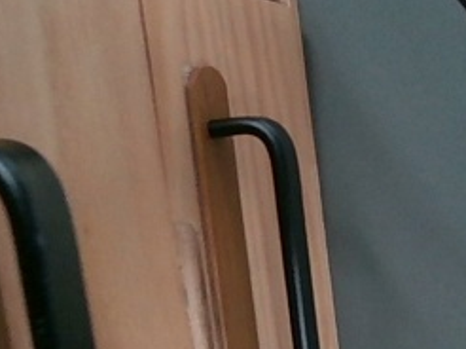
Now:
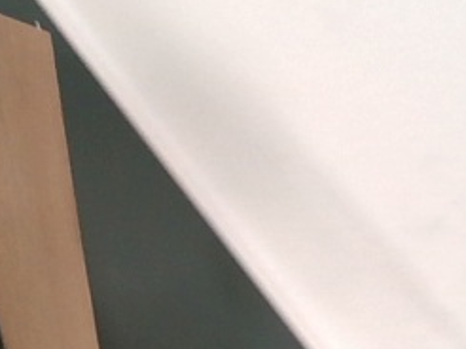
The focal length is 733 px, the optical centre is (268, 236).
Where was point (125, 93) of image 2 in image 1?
out of view
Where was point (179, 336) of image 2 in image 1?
out of view
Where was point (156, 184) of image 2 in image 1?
out of view
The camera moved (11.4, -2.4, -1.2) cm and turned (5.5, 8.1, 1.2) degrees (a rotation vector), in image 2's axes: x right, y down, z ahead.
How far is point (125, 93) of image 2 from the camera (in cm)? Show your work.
Same point in image 1: out of view, so can't triangulate
Depth by eye ~ 39.6 cm
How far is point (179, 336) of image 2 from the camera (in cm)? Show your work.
Same point in image 1: out of view, so can't triangulate
Depth by eye ~ 40.4 cm
